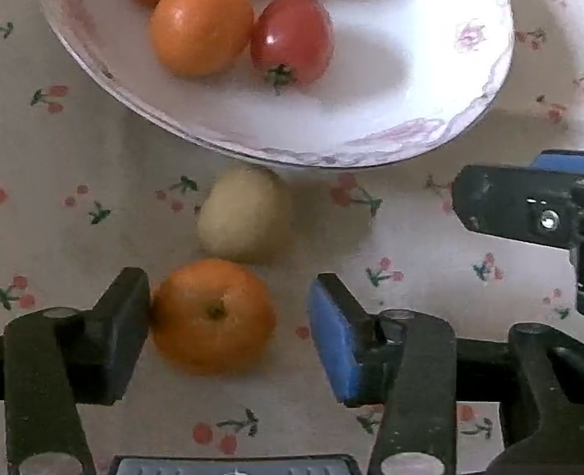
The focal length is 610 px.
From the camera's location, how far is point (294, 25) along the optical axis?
194 mm

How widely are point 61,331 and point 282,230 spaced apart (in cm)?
9.1

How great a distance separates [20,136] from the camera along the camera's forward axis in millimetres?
186

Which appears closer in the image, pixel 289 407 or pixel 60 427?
pixel 60 427

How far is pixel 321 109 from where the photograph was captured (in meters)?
0.214

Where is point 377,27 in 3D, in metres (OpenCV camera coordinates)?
(0.036, -0.084, 0.237)

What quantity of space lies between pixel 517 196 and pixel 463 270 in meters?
0.067

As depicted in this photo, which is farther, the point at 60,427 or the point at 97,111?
the point at 97,111

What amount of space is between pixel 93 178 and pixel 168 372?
6.6 centimetres

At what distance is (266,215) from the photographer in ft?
0.583

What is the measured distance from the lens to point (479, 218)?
0.540 feet

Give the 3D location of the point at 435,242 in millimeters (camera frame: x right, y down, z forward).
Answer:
(51, 3, 216)

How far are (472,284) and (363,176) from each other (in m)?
0.055

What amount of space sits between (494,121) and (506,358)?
0.543ft

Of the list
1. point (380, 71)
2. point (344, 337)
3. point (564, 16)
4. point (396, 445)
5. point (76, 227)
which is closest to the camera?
point (396, 445)

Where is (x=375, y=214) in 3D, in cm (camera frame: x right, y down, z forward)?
(2.9, -0.8, 21.3)

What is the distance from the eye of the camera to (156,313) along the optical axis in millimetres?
152

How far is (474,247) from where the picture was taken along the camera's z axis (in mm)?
220

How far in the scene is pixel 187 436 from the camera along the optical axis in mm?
172

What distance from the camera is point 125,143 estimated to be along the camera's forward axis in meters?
0.196

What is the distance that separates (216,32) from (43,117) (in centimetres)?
6.5

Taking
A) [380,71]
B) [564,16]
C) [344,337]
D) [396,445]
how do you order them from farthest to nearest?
[564,16] → [380,71] → [344,337] → [396,445]

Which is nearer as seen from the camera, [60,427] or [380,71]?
[60,427]
